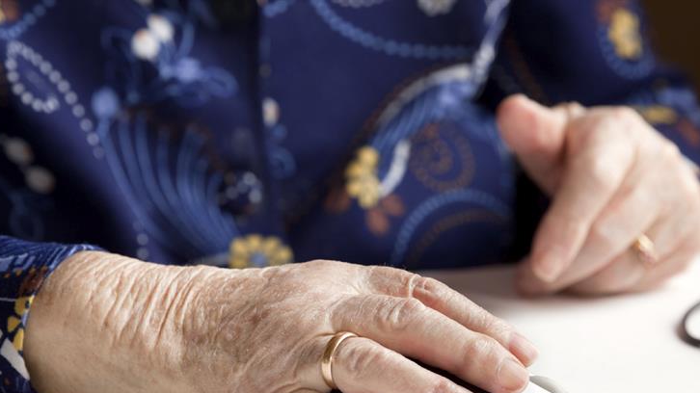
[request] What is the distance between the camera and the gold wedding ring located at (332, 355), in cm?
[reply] about 56.7 cm
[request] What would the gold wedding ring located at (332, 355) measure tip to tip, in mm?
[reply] about 20 mm
